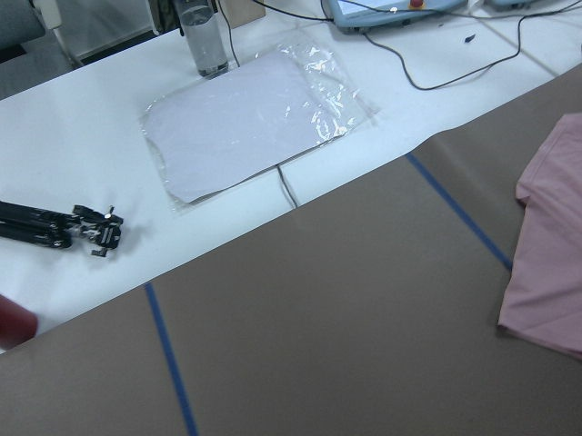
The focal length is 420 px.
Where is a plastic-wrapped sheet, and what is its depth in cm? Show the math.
Pixel: (255, 117)
Edge pixels: (159, 156), (343, 71)
Apparent span = sqrt((343 - 159)^2 + (156 - 71)^2) = 203 px
True span ≈ 41.6 cm
Distance = focal length * true span / apparent span = 420 * 41.6 / 203 = 86.1 cm
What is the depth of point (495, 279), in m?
0.502
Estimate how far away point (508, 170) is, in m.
0.581
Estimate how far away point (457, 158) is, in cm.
60.0
